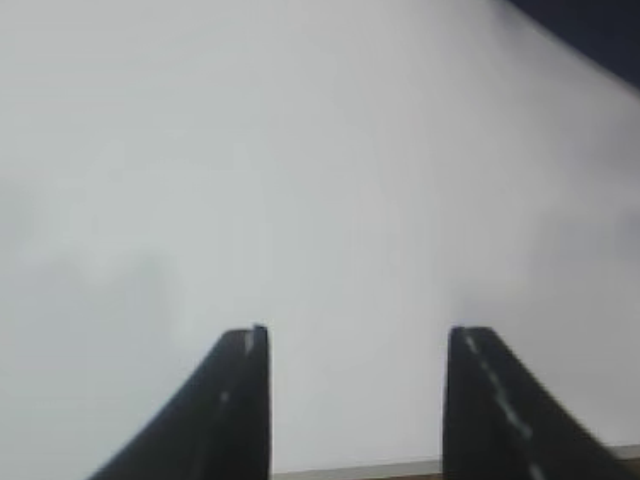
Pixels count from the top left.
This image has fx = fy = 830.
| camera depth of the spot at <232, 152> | 378 mm. |
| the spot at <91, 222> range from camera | 357 mm. |
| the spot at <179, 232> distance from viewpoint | 354 mm. |
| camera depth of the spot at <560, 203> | 363 mm. |
